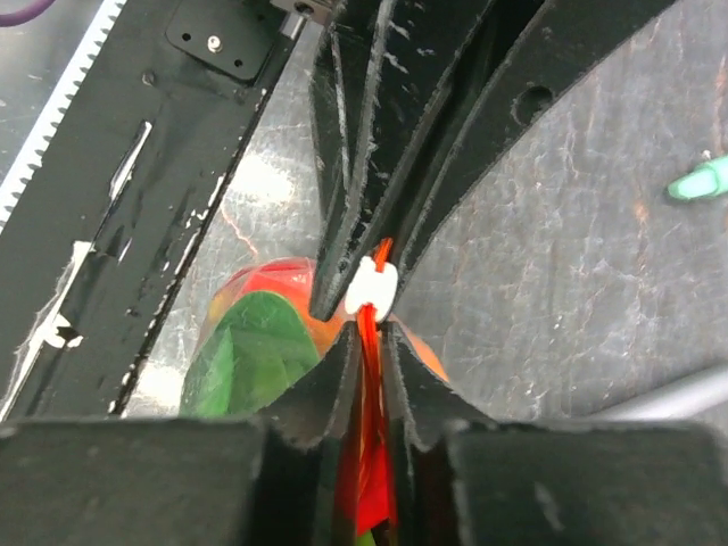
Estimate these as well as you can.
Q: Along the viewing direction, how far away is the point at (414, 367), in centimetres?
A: Roughly 10.3 centimetres
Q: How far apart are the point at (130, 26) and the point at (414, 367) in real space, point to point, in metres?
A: Roughly 0.365 metres
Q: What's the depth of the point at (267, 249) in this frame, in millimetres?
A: Roughly 370 millimetres
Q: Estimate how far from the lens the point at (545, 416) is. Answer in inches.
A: Roughly 16.0 inches
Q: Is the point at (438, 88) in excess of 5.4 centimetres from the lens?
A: Yes
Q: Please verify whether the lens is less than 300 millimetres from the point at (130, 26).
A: No
